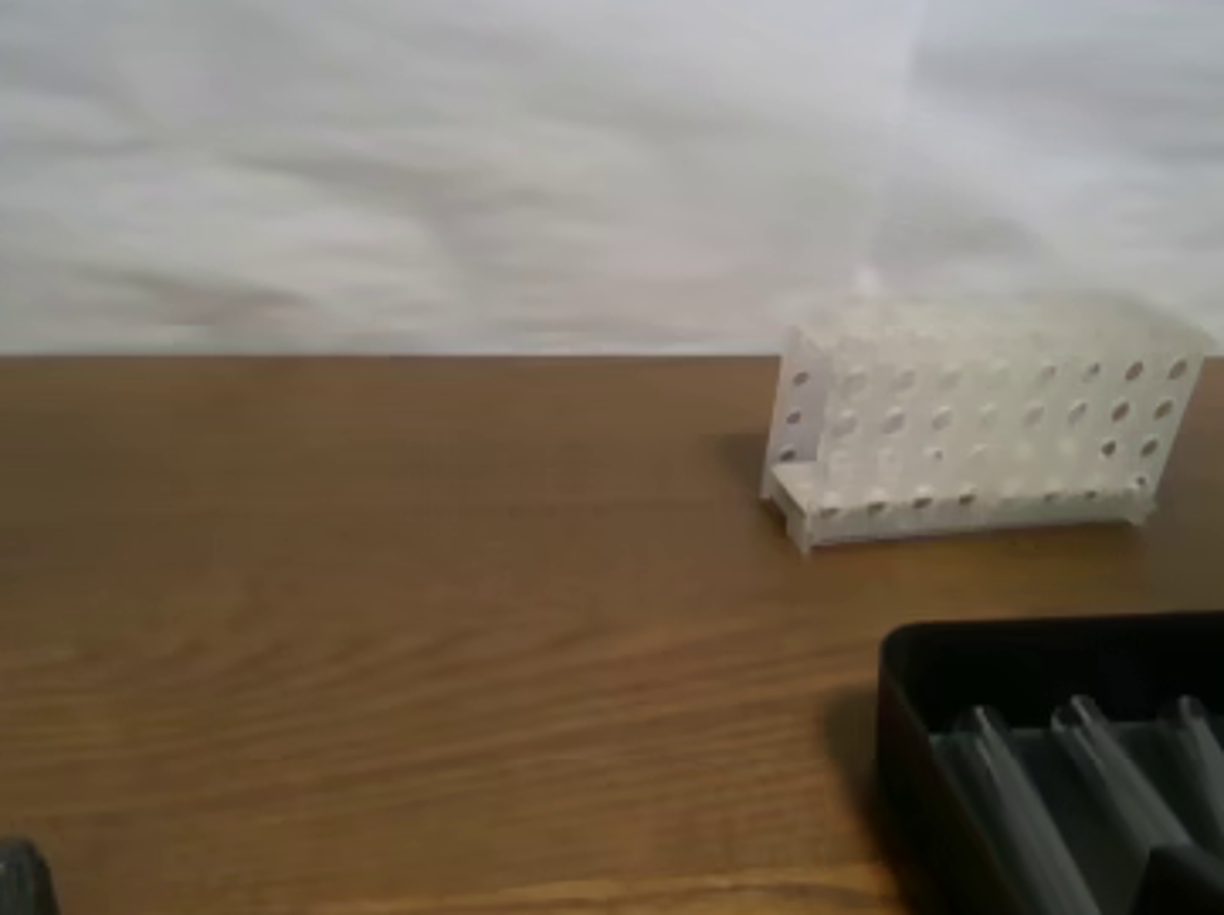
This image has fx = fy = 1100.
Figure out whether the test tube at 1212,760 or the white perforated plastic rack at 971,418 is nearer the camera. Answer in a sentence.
Of the two, the white perforated plastic rack at 971,418 and the test tube at 1212,760, the one nearest the camera is the test tube.
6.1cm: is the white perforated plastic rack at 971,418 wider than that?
Yes.
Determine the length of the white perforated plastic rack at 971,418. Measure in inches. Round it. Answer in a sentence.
The maximum extent of the white perforated plastic rack at 971,418 is roughly 8in.
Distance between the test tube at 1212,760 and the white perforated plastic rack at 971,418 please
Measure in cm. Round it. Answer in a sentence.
A string stretched from the test tube at 1212,760 to the white perforated plastic rack at 971,418 would measure 17cm.
